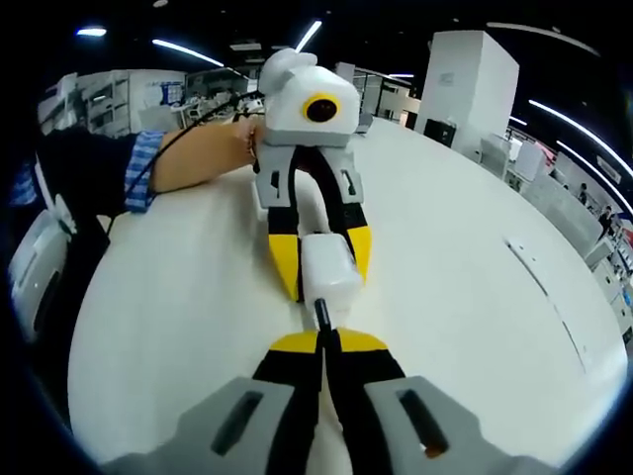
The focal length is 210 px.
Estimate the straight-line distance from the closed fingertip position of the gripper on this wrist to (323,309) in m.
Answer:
0.02

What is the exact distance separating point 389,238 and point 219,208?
0.20 meters

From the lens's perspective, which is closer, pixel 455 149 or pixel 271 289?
pixel 271 289

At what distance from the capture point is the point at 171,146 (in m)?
0.20

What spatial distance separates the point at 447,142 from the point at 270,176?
2.91 m

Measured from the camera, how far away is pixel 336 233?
0.568 feet

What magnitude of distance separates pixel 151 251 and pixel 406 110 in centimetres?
417.3

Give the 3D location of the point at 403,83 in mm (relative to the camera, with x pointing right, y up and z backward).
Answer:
(2249, 4640, -4657)

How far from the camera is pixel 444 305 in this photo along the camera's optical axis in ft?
0.52

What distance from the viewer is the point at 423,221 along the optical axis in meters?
0.26

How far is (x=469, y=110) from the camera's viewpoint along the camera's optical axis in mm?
1821

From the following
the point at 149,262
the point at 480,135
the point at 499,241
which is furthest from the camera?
the point at 480,135

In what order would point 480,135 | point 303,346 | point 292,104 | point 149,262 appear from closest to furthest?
point 303,346 → point 292,104 → point 149,262 → point 480,135

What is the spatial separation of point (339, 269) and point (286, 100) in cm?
12.4

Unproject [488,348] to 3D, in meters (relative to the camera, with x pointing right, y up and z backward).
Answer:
(0.138, -0.095, -0.121)

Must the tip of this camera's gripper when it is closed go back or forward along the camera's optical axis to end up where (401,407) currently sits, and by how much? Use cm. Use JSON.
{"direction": "back", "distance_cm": 8.4}

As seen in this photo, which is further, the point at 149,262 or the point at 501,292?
the point at 501,292

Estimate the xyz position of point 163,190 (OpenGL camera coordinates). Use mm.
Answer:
(-246, 72, -235)

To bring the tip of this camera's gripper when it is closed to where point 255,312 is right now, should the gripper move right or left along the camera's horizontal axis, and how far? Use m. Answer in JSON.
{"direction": "left", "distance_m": 0.062}

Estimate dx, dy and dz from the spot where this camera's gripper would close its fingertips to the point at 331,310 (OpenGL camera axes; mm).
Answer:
(-8, 5, -12)

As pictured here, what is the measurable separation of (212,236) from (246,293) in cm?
8.2

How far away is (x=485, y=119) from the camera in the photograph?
189.7 cm

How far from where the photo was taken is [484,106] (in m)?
1.77

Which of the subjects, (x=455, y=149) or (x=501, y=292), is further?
(x=455, y=149)

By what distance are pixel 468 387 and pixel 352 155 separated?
22.1 cm

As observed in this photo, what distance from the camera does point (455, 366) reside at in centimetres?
11.1

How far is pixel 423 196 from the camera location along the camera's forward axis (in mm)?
331
